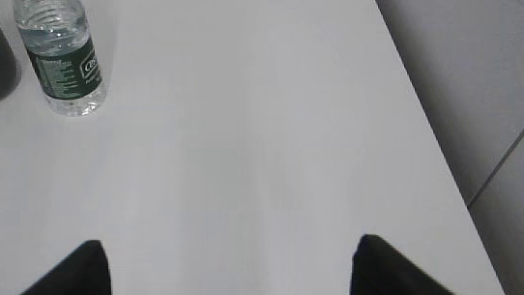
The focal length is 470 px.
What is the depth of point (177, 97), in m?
0.494
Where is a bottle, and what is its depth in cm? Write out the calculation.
Position in the image: (48, 11)
Endpoints: (25, 45), (88, 26)
Apparent size = sqrt((88 - 25)**2 + (45 - 26)**2) = 66 px
Real size ~ 5.5 cm
Distance from the camera = focal length * real size / apparent size = 470 * 5.5 / 66 = 39.2 cm
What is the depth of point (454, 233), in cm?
39.5
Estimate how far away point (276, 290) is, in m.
0.357
